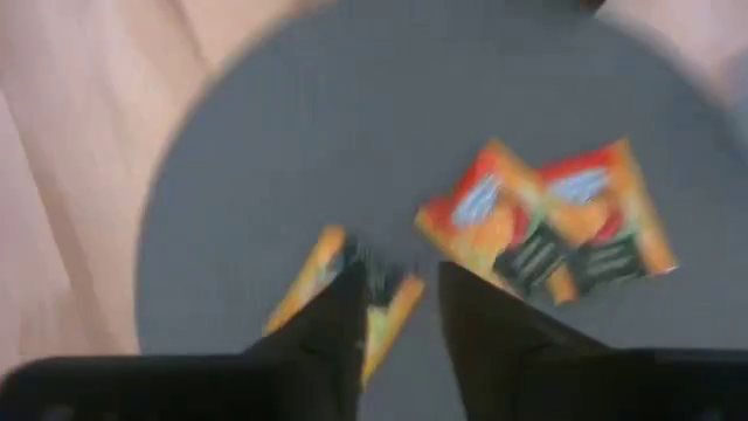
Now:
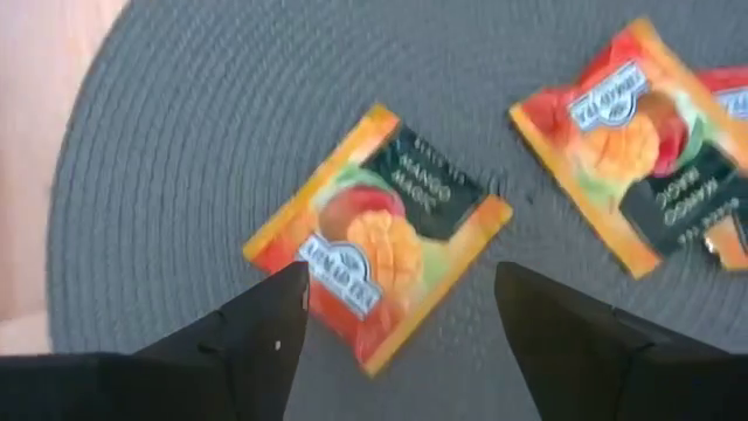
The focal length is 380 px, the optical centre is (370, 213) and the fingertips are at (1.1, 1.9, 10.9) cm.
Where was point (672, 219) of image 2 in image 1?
[526, 273]
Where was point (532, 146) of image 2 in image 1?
[433, 239]
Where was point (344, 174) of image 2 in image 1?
[316, 273]
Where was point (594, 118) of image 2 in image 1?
[469, 215]
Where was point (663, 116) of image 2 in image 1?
[513, 207]
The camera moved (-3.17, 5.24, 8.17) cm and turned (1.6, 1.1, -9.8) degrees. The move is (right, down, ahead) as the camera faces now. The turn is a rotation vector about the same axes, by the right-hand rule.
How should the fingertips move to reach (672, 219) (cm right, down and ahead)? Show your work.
In image 1: (526, 273)
Lens distortion: small
Without the rotation = (526, 273) rotated by (-1.6, -1.1, 9.8) degrees = (505, 308)
Shift in x = 505 - 672 = -167 px
Pixels from centre = 505 - 370 = 135 px
Depth = (focal length * move right - pixels from centre * move ahead) / shift = (380 * (-3.17) - 135 * 8.17) / (-167) = (-1204.6 - 1102.95) / (-167) = -2307.55 / (-167) = 13.8 cm
Right of the camera = (x - centre x) * depth / focal length = (672 - 370) * 13.8 / 380 = 11.0 cm
Down from the camera = (y - centre y) * depth / focal length = (219 - 213) * 13.8 / 380 = 0.2 cm
From the fingertips = (right, down, depth) - fingertips = (11.0, 0.2, 13.8) - (1.1, 1.9, 10.9) = (9.9, -1.7, 2.9) cm
Between the fingers? no
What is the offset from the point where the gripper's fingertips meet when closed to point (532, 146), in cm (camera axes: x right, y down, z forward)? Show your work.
In image 1: (433, 239)
Lens distortion: small
Without the rotation = (433, 239) rotated by (-1.6, -1.1, 9.8) degrees = (419, 259)
Shift in x = 419 - 532 = -113 px
Pixels from centre = 419 - 370 = 49 px
Depth = (focal length * move right - pixels from centre * move ahead) / shift = (380 * (-3.17) - 49 * 8.17) / (-113) = (-1204.6 - 400.33) / (-113) = -1604.93 / (-113) = 14.2 cm
Right of the camera = (x - centre x) * depth / focal length = (532 - 370) * 14.2 / 380 = 6.1 cm
Down from the camera = (y - centre y) * depth / focal length = (146 - 213) * 14.2 / 380 = -2.5 cm
From the fingertips = (right, down, depth) - fingertips = (6.1, -2.5, 14.2) - (1.1, 1.9, 10.9) = (5.0, -4.4, 3.3) cm
Between the fingers? no
